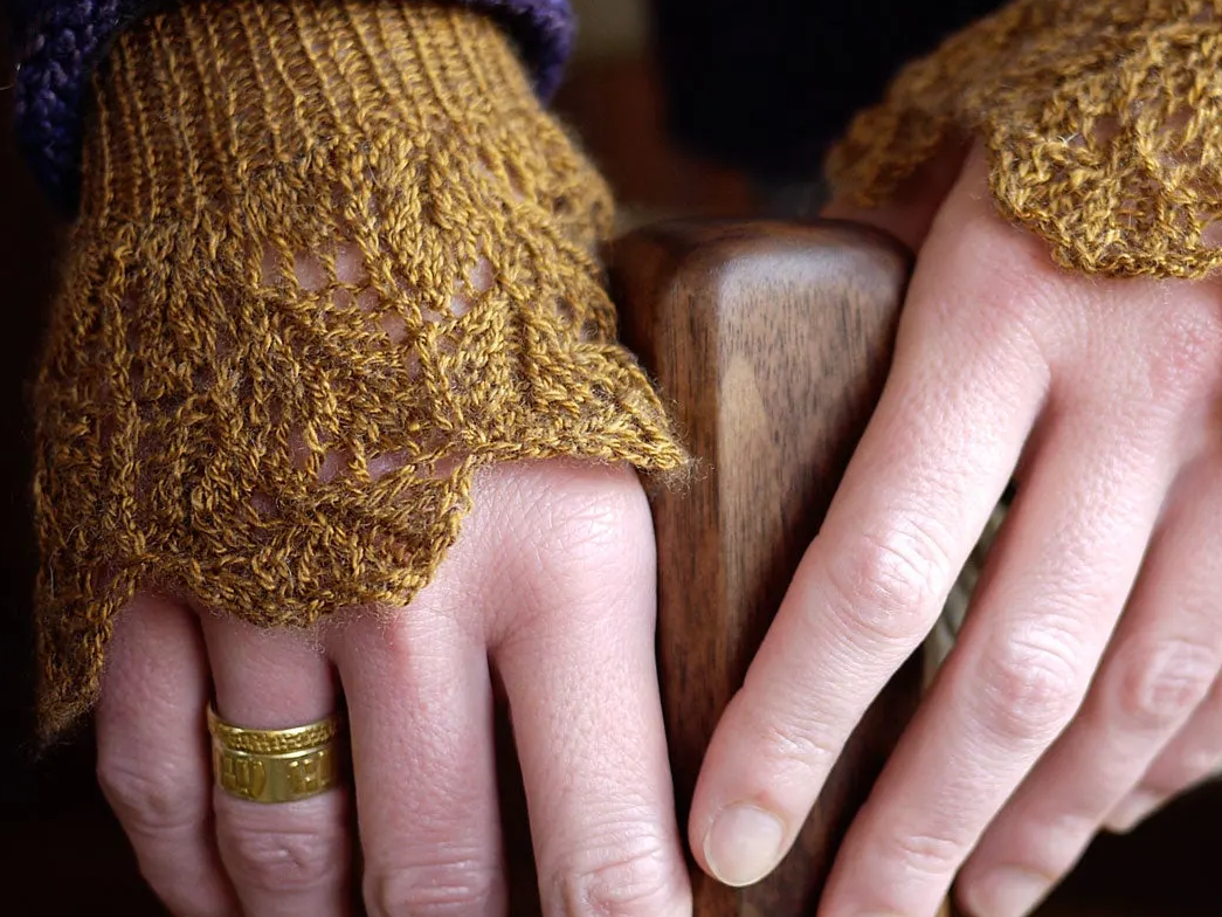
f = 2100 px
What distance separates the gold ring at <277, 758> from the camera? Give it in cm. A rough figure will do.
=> 32 cm
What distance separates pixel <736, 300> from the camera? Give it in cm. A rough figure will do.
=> 31 cm
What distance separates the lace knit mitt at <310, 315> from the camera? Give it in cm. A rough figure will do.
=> 31 cm
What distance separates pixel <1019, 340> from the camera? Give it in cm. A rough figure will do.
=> 32 cm
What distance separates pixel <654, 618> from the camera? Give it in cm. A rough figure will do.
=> 32 cm
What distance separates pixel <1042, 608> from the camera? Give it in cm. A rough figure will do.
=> 33 cm
